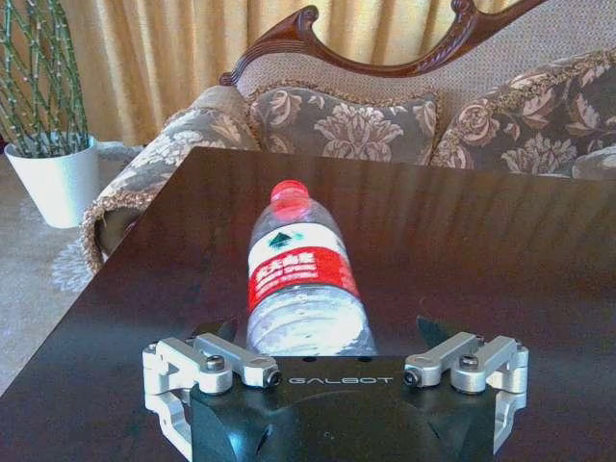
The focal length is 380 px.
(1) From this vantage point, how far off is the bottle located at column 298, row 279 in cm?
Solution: 20 centimeters.
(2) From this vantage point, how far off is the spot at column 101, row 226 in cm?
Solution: 82 centimeters.
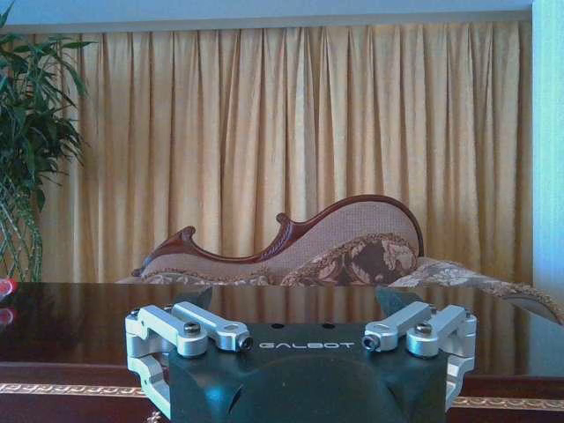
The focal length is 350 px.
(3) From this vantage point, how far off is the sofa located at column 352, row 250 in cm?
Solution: 176 centimeters.
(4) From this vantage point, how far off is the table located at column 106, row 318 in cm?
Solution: 61 centimeters.
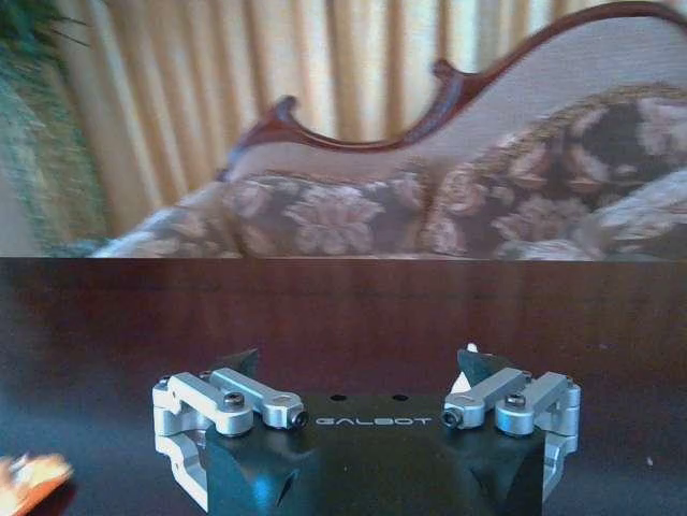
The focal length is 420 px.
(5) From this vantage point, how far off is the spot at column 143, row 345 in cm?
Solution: 36 centimeters.
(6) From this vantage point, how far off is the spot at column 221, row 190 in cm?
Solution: 163 centimeters.
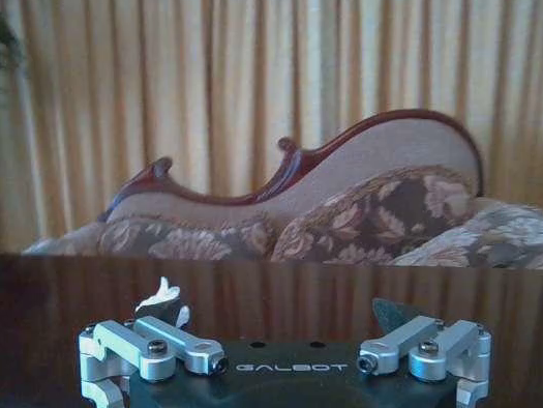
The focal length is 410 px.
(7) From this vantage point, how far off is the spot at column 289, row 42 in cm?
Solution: 219 centimeters.
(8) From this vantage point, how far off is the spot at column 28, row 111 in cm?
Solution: 242 centimeters.
